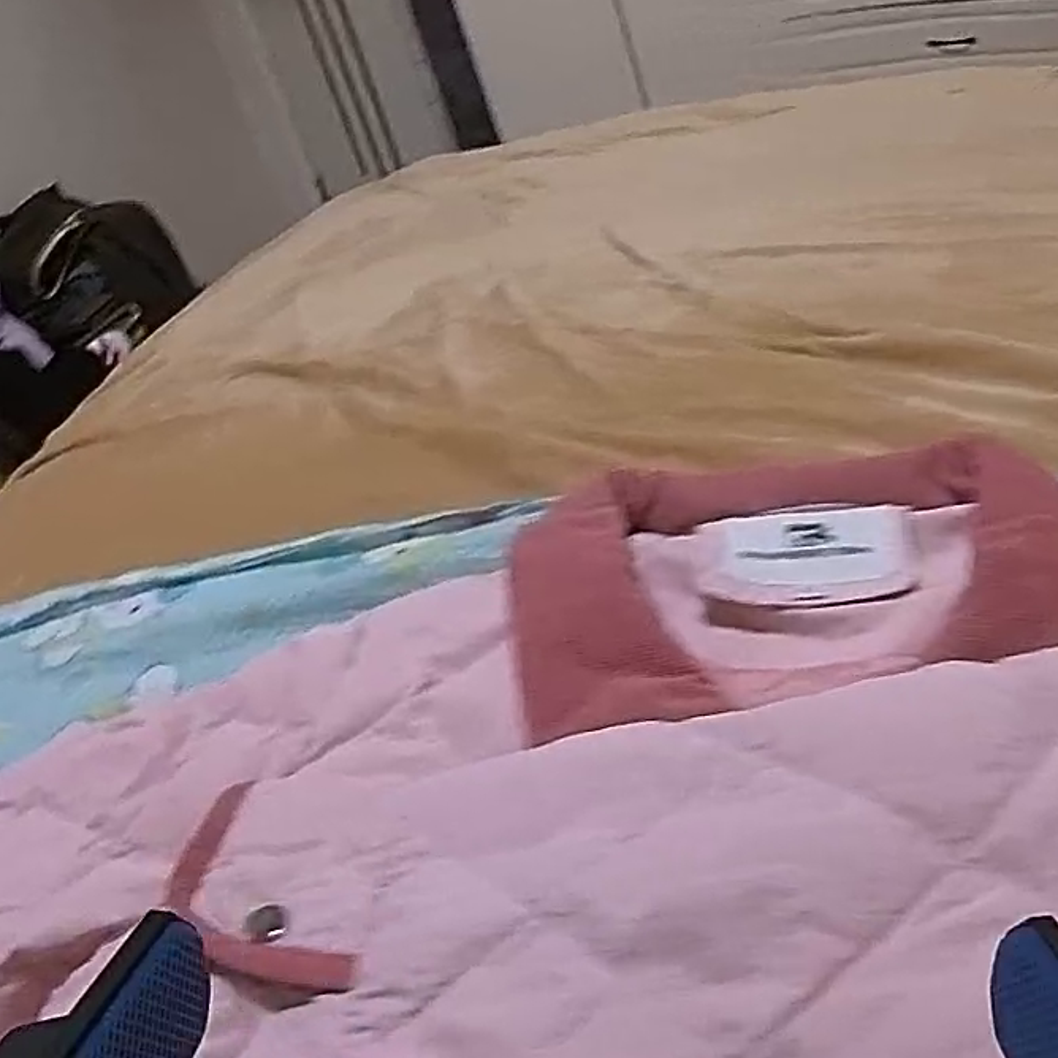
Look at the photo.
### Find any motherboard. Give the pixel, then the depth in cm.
No motherboard in view

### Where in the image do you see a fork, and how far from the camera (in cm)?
Fork not found

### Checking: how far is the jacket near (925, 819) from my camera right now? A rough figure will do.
25 centimetres

